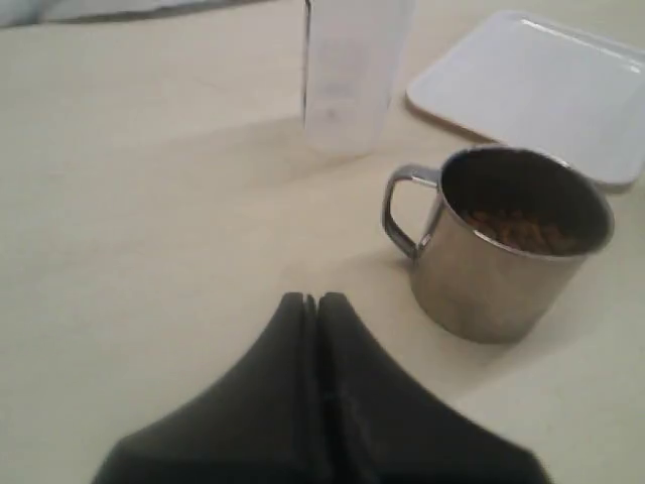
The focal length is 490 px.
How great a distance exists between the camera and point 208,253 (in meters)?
0.304

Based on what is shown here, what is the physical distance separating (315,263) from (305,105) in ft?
0.393

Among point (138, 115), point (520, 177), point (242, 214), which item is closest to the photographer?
point (520, 177)

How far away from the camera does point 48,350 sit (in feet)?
0.830

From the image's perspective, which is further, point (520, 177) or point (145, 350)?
point (520, 177)

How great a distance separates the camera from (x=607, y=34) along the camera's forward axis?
1.860ft

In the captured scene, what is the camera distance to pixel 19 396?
23.6 centimetres

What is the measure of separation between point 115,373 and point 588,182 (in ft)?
0.844

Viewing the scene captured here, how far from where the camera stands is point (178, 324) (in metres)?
0.268

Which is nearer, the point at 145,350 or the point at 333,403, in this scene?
the point at 333,403

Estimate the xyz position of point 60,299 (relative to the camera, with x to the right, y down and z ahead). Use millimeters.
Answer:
(-142, 44, 274)

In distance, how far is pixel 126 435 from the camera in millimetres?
227

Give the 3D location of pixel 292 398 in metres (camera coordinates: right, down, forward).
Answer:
(-0.004, 0.025, 0.070)

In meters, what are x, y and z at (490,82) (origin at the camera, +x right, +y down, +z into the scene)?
(0.160, -0.129, 0.472)

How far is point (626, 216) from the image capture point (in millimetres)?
353

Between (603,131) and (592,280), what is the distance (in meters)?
0.176

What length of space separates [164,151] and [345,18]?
16.5 centimetres

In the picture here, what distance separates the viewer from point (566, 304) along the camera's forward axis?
0.295 metres

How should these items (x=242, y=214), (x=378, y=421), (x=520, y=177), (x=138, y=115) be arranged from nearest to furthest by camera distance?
(x=378, y=421) < (x=520, y=177) < (x=242, y=214) < (x=138, y=115)

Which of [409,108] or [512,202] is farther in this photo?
[409,108]

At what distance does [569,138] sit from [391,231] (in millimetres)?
215

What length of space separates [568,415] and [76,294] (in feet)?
0.870

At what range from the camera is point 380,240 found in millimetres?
321
